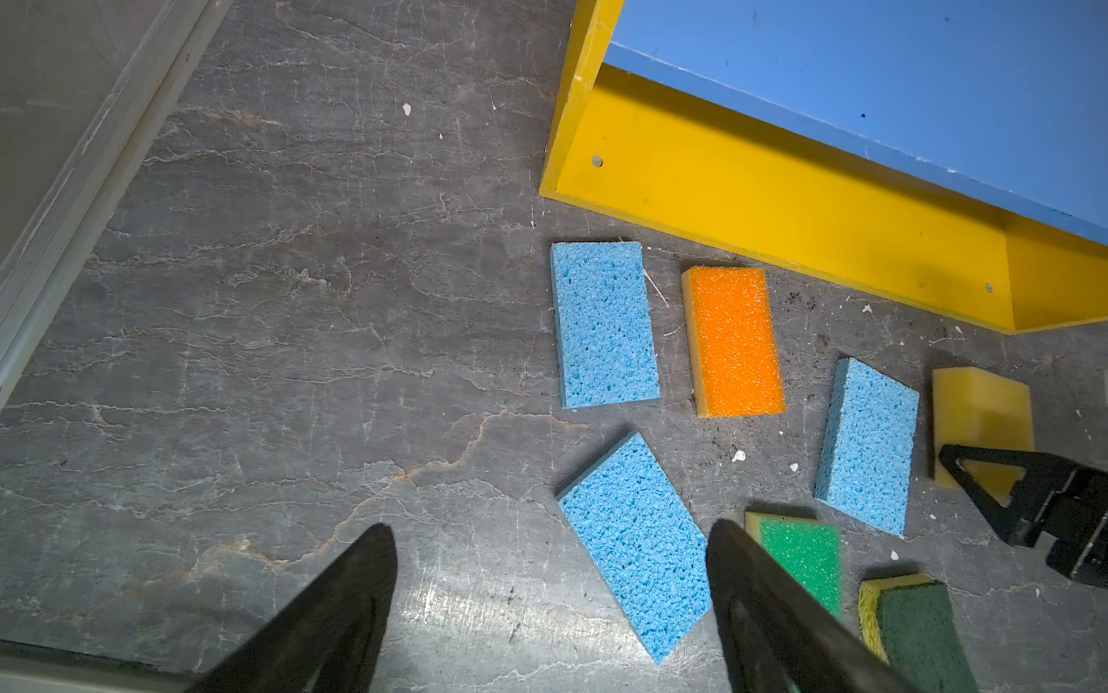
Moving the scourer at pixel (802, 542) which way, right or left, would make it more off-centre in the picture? Right.
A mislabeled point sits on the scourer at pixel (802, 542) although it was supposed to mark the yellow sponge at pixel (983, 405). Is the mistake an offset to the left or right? Left.
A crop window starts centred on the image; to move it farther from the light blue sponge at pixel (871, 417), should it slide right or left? Left.
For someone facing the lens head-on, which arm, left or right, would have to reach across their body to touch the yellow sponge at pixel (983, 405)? Right.
